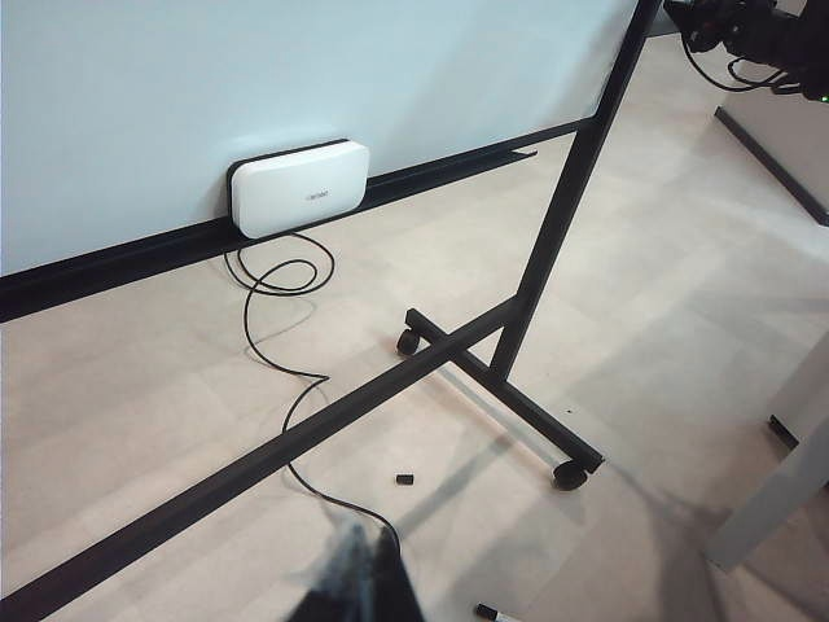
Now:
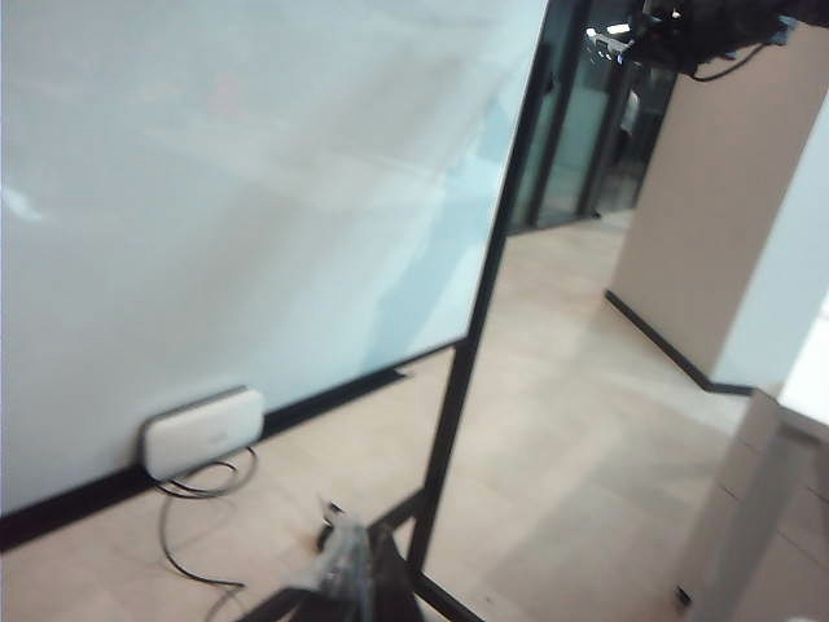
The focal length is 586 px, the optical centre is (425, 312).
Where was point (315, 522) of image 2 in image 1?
[396, 327]
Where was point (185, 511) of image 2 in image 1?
[267, 306]
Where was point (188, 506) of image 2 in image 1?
[269, 301]
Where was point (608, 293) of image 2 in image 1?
[719, 111]
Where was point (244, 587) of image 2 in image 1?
[327, 380]
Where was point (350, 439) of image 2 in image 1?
[429, 250]
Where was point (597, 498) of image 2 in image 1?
[690, 325]
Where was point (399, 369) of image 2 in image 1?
[516, 150]
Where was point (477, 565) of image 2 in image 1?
[559, 380]
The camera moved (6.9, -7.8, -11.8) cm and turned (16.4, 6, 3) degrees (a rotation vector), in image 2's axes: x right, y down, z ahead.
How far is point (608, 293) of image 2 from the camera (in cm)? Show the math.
In image 1: (719, 111)
Lens distortion: small
Corrected for the turn = (719, 111) rotated by (-16.4, -6, -3) degrees = (626, 279)
Shift in x = 626 - 608 = 18 px
Pixels from centre = 626 - 425 = 201 px
Depth = (focal length * move right - pixels from centre * move ahead) / shift = (586 * 6.9 - 201 * (-11.8)) / 18 = (4043.4 - (-2371.8)) / 18 = 6415.2 / 18 = 356.4 cm
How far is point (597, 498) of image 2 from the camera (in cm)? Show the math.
In image 1: (690, 325)
Lens distortion: small
Corrected for the turn = (690, 325) rotated by (-16.4, -6, -3) degrees = (634, 482)
Shift in x = 634 - 597 = 37 px
Pixels from centre = 634 - 425 = 209 px
Depth = (focal length * move right - pixels from centre * move ahead) / shift = (586 * 6.9 - 209 * (-11.8)) / 37 = (4043.4 - (-2466.2)) / 37 = 6509.6 / 37 = 175.9 cm
